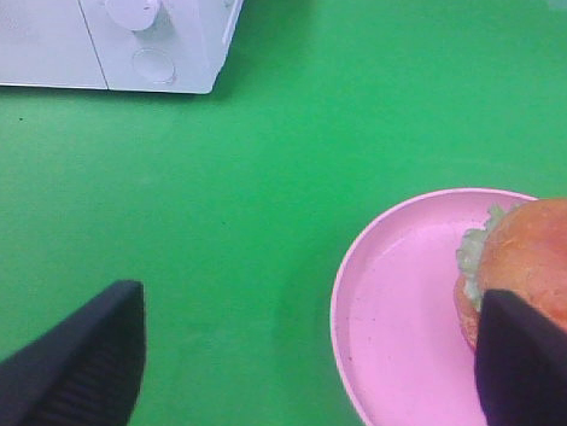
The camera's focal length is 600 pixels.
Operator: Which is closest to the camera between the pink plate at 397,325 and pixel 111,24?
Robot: the pink plate at 397,325
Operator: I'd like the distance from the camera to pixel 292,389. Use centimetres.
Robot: 36.7 centimetres
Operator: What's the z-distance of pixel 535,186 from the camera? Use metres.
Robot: 0.458 metres
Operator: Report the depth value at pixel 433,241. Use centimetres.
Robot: 41.9 centimetres
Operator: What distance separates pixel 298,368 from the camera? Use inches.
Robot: 14.8 inches
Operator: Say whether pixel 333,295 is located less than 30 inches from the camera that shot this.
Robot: yes
